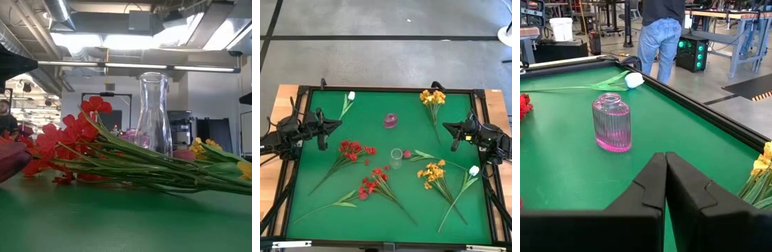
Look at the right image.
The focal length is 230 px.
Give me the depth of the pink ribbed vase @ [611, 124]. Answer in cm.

about 34.0 cm

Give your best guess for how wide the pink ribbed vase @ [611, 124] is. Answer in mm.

about 57 mm

